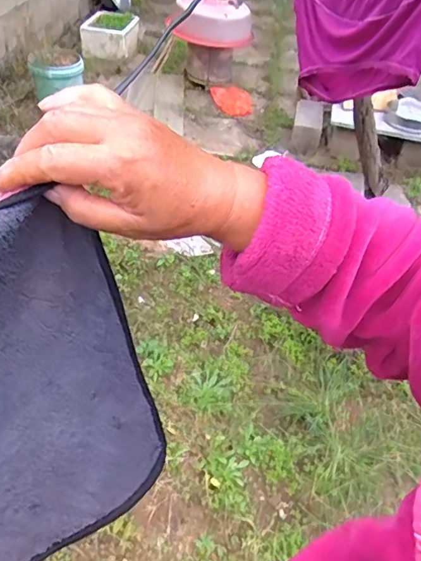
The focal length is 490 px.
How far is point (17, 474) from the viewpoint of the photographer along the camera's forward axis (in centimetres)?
34.2

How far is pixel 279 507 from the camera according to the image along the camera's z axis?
4.806ft

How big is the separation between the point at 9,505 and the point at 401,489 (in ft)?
4.540

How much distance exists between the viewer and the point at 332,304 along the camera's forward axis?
364mm

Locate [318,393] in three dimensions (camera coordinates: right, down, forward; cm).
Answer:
(37.4, 38.9, 169.0)

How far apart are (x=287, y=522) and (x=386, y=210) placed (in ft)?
4.324

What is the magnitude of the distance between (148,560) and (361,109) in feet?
4.085

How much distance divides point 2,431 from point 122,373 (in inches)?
3.77

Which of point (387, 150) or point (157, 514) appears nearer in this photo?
point (157, 514)

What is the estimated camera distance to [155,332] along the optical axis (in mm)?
1831

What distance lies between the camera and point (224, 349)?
183.9 cm

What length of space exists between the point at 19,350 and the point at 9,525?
0.115m

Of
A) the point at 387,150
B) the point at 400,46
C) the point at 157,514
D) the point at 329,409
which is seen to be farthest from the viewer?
the point at 387,150

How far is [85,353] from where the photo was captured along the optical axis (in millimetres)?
377

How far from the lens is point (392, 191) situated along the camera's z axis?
2.243 meters

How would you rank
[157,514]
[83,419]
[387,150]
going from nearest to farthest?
1. [83,419]
2. [157,514]
3. [387,150]

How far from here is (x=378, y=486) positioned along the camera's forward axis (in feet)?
4.657

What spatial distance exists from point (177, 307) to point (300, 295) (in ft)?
5.205

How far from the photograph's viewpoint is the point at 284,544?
1360 millimetres

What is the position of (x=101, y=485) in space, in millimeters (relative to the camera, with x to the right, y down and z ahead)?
(-82, 154, 377)

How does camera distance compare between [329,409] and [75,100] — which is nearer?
[75,100]

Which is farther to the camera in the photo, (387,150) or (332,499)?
(387,150)

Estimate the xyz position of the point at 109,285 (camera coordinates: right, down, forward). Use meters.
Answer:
(-0.075, 0.004, 0.370)
